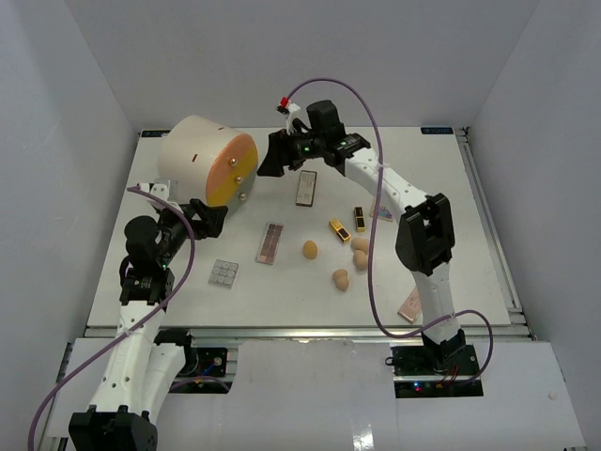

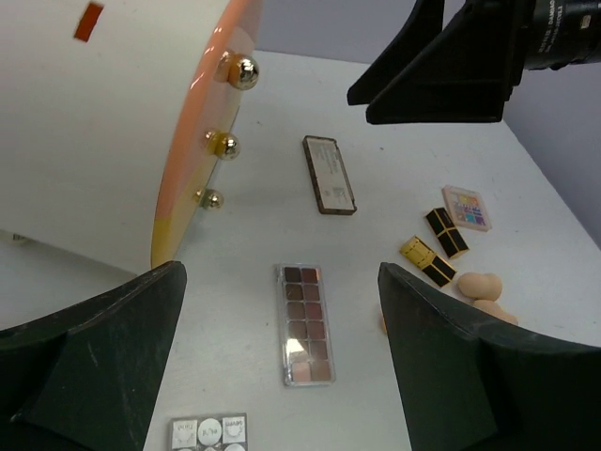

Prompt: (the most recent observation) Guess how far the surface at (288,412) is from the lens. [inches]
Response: Around 13.6 in.

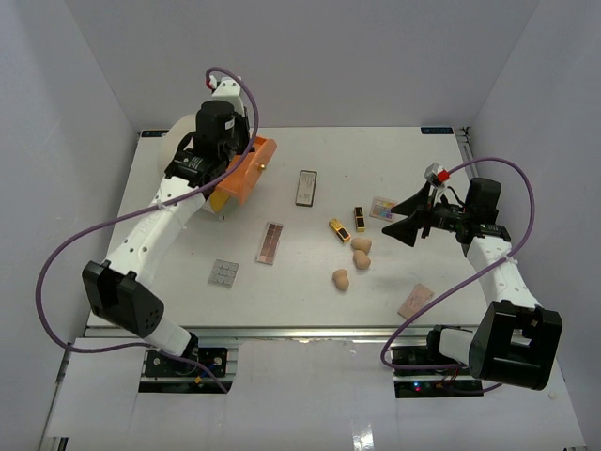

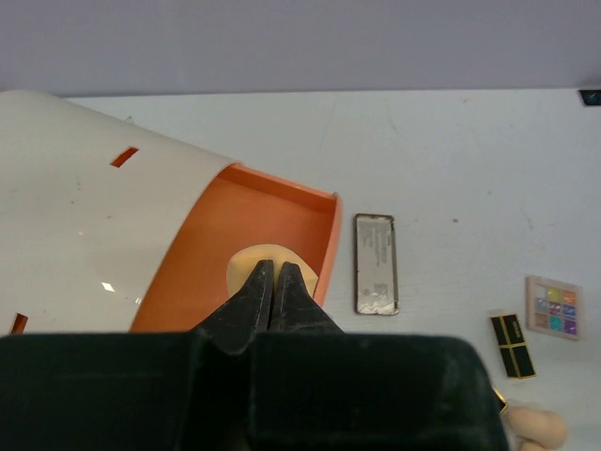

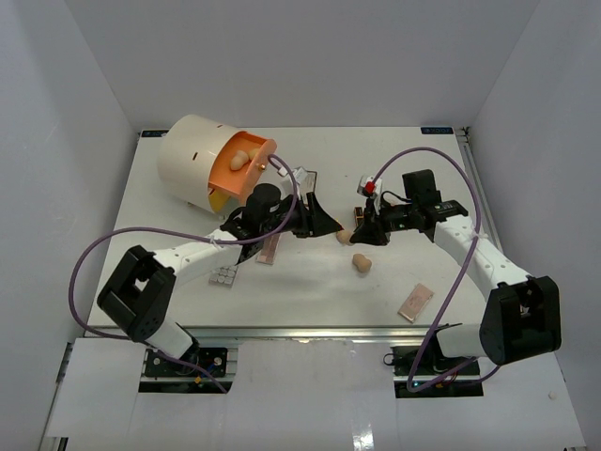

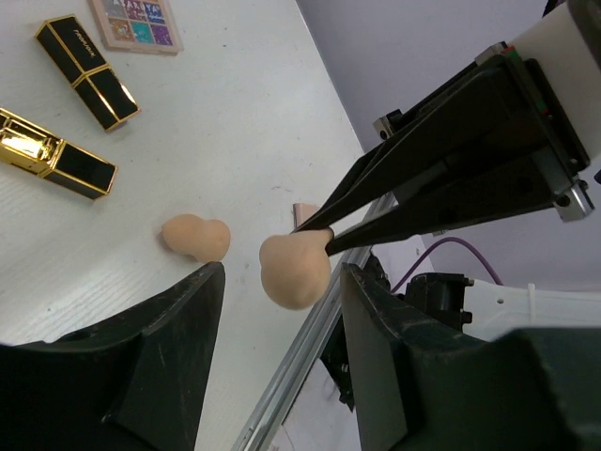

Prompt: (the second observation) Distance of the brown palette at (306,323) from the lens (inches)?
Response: Around 15.6 in.

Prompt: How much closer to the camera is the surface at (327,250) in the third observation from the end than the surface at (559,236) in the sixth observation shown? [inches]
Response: 16.6 in.

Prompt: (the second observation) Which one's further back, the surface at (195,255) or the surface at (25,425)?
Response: The surface at (195,255).

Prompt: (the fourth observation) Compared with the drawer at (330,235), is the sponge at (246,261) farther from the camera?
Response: Nope.

